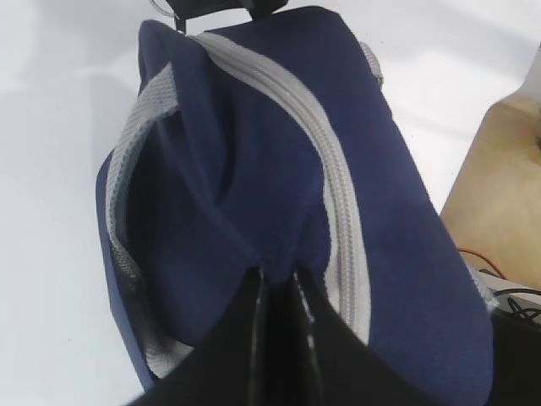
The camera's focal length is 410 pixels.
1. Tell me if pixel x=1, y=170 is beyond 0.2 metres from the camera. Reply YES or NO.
YES
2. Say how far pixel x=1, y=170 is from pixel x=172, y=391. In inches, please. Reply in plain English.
Measured in 3D, the distance from pixel x=1, y=170 to pixel x=172, y=391 is 15.1 inches.
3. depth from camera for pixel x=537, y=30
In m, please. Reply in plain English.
The distance from the camera to pixel x=537, y=30 is 0.482 metres.
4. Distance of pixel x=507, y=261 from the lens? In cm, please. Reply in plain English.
In this image, the depth of pixel x=507, y=261 is roughly 122.6 centimetres.
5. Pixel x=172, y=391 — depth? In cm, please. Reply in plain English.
The distance between the lens and pixel x=172, y=391 is 6.3 centimetres.
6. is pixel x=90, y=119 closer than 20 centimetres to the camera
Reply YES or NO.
NO
